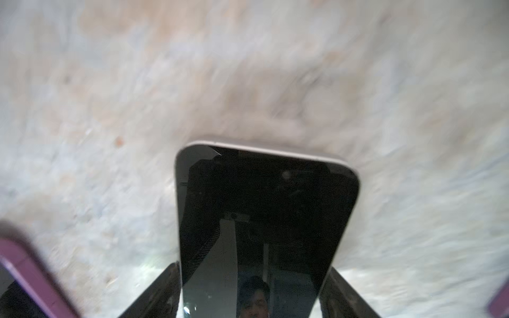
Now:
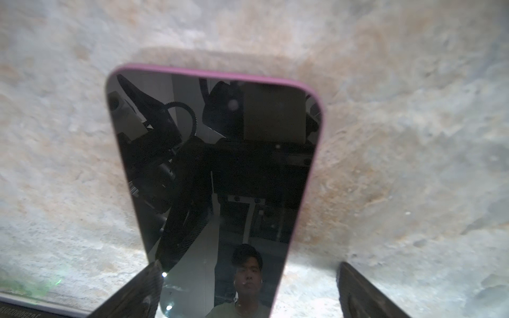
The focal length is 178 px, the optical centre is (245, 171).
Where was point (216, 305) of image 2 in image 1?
out of view
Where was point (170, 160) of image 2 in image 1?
moved
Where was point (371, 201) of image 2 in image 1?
[113, 278]
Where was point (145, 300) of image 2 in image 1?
on the gripper
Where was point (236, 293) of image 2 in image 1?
out of view
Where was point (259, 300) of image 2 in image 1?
out of view
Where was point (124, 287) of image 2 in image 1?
on the gripper
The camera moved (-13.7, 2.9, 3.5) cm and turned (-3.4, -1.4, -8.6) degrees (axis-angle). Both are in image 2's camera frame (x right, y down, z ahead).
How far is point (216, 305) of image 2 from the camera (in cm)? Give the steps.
Match in image 1: out of view, so can't triangulate
Depth ≈ 12.2 cm
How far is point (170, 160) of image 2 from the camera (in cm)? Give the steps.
Match in image 1: it moved, so can't triangulate
Depth ≈ 7.8 cm
